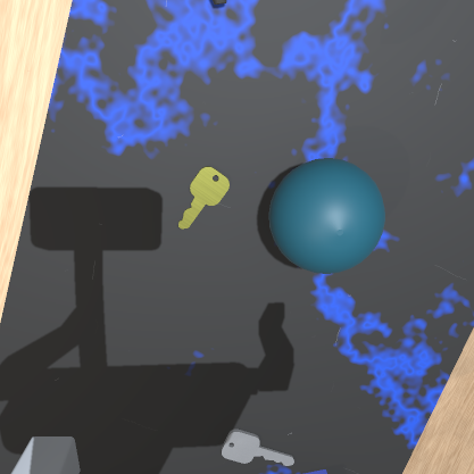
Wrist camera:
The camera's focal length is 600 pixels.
fingertips to the ball along approach axis: 19.2 cm
fingertips to the key located at (250, 449) along approach axis: 23.1 cm
fingertips to the key located at (205, 193) along approach axis: 24.7 cm
